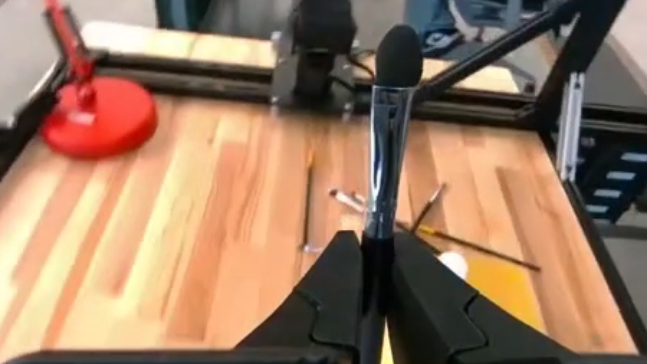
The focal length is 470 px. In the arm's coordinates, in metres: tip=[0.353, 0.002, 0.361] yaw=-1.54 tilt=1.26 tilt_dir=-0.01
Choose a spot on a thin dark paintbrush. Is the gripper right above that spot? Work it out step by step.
Thin dark paintbrush: pixel (384, 151)
Going straight down, the gripper lands at: (373, 263)
Offset right in the picture ≈ -0.002 m
Offset up in the picture ≈ 0.005 m
Picture right, in the arm's axes = (cos(yaw), sin(yaw)) = (cos(-1.54), sin(-1.54)) = (0.031, -1.000)
Picture up, in the arm's axes = (-sin(yaw), cos(yaw)) = (1.000, 0.031)
Move = offset right × picture right + offset up × picture up = -0.002 × (0.031, -1.000) + 0.005 × (1.000, 0.031) = (0.005, 0.002) m
New position = tip + move = (0.353, 0.002) + (0.005, 0.002) = (0.358, 0.004) m
Length of the move = √(0.005² + 0.002²) = 0.005 m
Lined up (within 0.02 m)? 0.005 < 0.02, so yes
